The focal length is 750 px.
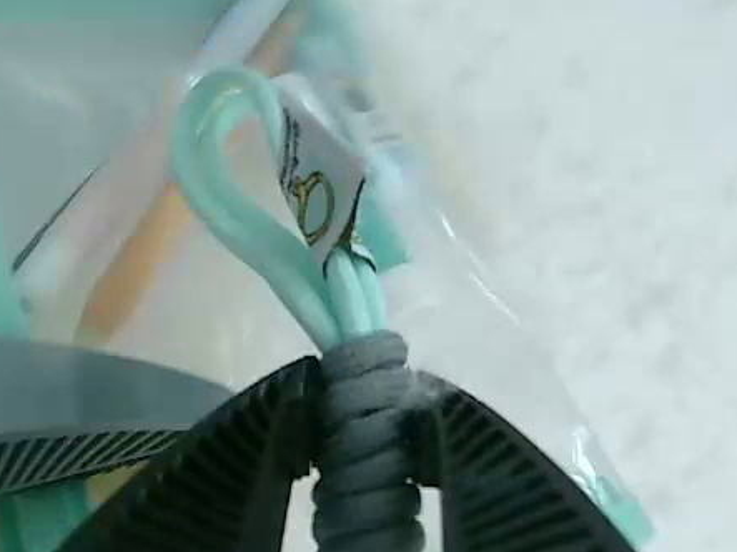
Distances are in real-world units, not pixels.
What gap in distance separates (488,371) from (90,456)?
15.6 centimetres

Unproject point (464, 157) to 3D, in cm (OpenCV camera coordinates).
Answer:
(3.7, -4.5, 28.4)

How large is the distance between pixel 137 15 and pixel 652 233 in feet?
0.677

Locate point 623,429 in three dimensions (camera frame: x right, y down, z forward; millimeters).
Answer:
(103, 62, 301)

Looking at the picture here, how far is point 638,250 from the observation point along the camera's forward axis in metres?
0.292

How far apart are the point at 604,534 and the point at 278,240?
0.081 metres

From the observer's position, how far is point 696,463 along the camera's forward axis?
30.3cm

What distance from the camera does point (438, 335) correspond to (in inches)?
10.61

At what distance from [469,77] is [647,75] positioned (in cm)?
7.0

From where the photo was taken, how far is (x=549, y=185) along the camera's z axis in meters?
0.288

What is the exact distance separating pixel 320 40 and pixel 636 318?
0.162m

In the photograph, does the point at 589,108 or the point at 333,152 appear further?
the point at 589,108

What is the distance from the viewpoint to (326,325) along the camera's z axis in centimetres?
13.6

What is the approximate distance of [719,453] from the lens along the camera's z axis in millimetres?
304

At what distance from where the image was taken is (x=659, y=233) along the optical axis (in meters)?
0.292

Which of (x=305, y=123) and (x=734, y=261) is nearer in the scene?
(x=305, y=123)

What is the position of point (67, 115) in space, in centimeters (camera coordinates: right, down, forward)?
(-10.2, -5.5, 25.8)

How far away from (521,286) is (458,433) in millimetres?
180

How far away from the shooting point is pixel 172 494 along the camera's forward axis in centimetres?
10.0

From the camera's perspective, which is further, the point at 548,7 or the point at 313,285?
the point at 548,7

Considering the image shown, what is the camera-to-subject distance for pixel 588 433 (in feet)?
0.958
